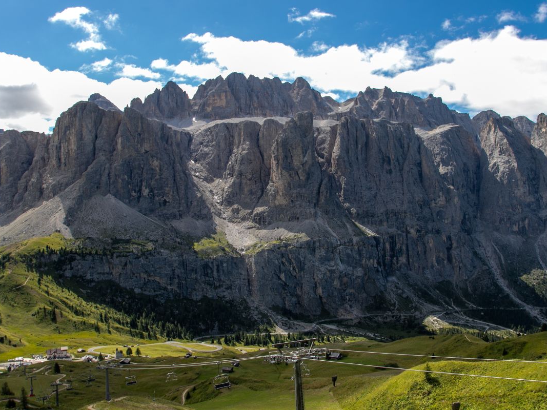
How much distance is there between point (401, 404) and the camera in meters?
65.3

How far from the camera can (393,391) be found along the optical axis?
68.8 metres

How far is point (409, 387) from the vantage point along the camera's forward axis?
67.0 metres

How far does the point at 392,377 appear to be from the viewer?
75.9 m

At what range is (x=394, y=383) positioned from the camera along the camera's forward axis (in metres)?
70.8

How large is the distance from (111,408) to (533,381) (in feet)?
155

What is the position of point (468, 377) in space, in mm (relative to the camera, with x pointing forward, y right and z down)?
(66170, 22438, 19939)

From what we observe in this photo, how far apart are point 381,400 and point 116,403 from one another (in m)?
32.5

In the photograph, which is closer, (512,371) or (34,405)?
(512,371)

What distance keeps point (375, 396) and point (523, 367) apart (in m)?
17.5

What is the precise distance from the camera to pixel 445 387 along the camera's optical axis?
215 ft

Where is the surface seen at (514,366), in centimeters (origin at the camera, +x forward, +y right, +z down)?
(6679, 2805, 1874)

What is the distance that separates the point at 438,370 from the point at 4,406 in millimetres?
58834

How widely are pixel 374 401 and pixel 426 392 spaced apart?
23.1ft

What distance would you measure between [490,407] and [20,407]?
192 feet

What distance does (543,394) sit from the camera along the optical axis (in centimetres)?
5787

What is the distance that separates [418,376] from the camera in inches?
2684

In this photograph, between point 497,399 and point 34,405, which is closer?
point 497,399

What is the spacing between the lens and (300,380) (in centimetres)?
5275

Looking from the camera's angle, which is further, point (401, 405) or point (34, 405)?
point (34, 405)

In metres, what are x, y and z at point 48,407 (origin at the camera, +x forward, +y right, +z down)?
(79.61, -31.43, 28.25)
